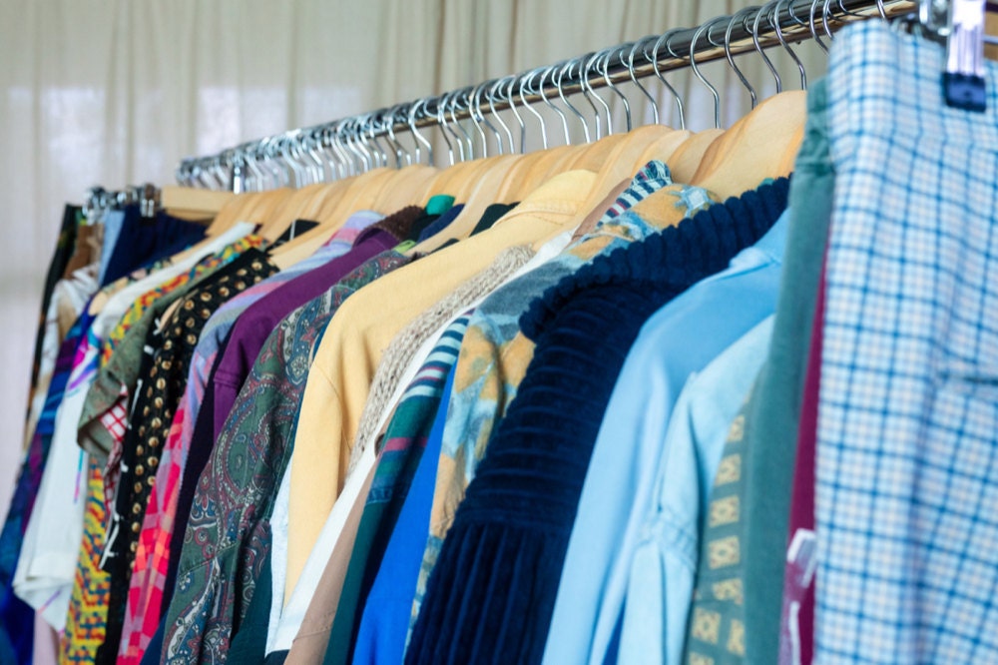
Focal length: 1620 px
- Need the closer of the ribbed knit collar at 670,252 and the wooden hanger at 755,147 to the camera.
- the ribbed knit collar
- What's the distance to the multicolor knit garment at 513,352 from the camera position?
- 1.4 meters
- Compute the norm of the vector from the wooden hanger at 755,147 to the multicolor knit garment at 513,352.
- 0.4 meters
